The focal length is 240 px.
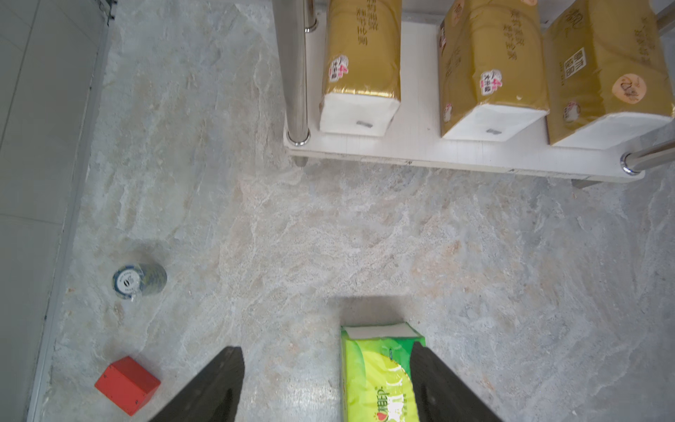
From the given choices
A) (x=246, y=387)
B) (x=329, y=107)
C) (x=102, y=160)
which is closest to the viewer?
(x=329, y=107)

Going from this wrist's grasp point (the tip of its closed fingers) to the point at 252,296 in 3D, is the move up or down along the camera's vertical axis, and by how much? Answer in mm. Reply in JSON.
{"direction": "down", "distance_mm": 48}

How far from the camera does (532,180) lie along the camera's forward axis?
0.378 metres

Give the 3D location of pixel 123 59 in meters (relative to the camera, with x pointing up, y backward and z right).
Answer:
(0.240, -0.374, -0.323)

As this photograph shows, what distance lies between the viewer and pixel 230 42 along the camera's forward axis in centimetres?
38.9

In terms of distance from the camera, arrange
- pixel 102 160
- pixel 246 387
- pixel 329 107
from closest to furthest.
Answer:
pixel 329 107, pixel 246 387, pixel 102 160

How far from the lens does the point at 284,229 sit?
34.5 cm

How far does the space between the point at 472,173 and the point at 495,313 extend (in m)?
0.200

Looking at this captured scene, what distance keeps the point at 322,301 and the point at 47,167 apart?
43.3 centimetres

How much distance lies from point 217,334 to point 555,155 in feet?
1.656

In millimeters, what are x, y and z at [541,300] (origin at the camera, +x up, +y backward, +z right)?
(-110, -350, 316)

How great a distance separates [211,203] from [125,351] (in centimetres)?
20.9

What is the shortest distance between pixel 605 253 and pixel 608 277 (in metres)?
0.035

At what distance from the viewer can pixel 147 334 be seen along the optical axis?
1.027 feet

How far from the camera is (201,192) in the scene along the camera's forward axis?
1.137ft

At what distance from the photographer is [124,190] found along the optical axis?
0.341 metres

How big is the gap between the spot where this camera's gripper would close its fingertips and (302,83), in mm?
207

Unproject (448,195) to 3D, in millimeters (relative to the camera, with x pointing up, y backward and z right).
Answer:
(36, -367, 186)

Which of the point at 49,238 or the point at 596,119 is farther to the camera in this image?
the point at 49,238

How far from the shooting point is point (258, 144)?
0.363m

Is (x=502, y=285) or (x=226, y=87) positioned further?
(x=226, y=87)

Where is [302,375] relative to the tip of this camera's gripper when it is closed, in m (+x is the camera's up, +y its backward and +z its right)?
(-0.142, -0.220, -0.034)

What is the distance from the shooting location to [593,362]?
1.116ft

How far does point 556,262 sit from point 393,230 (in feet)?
0.837

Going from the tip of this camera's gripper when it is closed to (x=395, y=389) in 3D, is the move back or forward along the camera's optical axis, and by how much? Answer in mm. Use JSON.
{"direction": "forward", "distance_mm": 164}

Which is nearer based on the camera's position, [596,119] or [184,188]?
[596,119]

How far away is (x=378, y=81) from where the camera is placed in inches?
9.28
